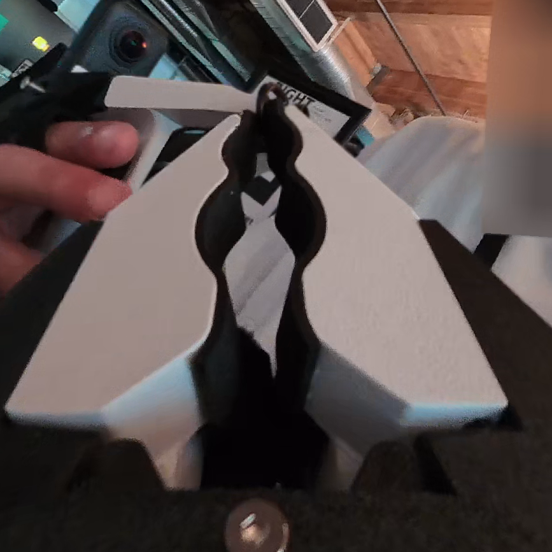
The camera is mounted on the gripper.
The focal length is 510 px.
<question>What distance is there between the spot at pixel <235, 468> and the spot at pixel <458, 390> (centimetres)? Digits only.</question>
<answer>15.0</answer>
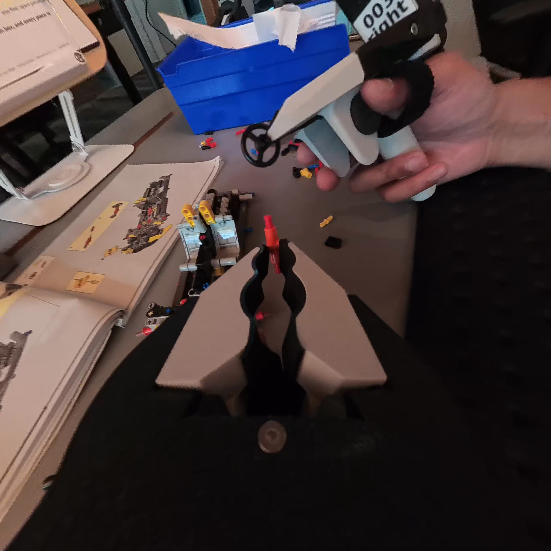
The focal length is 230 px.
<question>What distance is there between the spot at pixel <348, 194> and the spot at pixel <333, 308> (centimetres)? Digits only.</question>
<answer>21.8</answer>
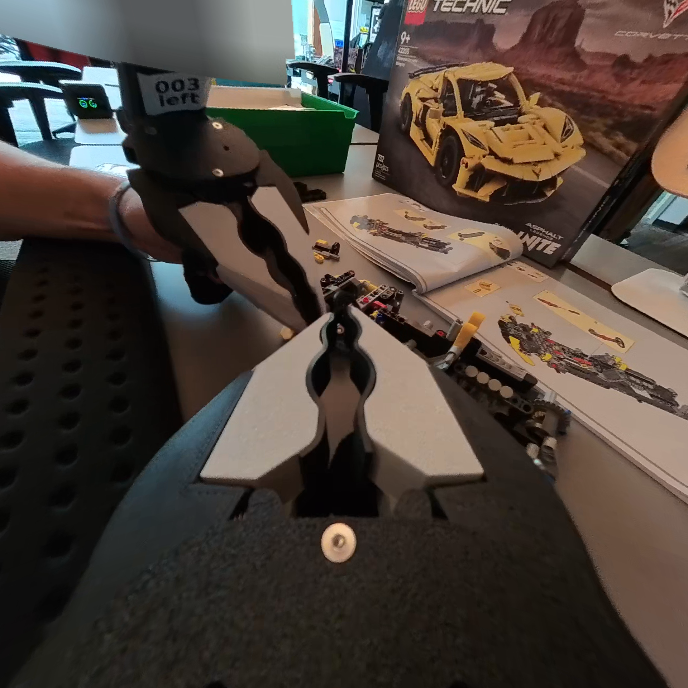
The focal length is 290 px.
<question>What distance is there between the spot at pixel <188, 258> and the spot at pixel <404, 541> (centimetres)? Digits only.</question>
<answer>19.0</answer>
